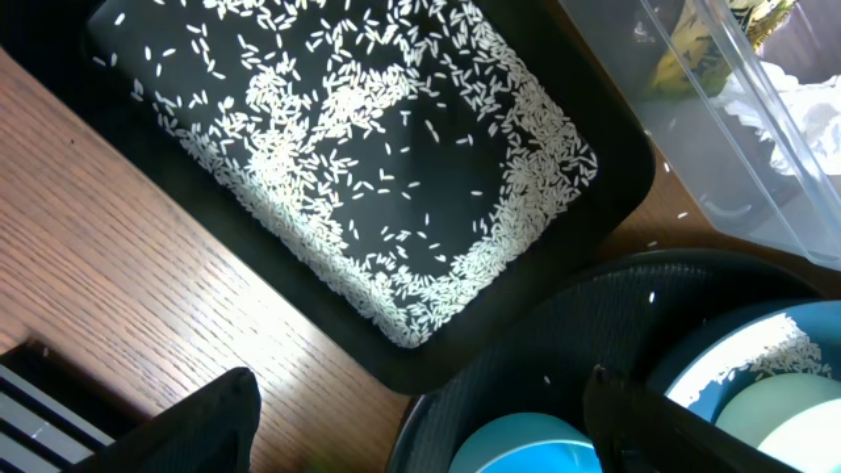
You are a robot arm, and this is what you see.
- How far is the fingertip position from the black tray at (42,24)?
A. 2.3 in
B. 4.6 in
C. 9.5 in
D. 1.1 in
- C.
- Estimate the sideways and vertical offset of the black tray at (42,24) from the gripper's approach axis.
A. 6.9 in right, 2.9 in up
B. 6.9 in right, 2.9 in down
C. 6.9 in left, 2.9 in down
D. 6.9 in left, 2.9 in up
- D.
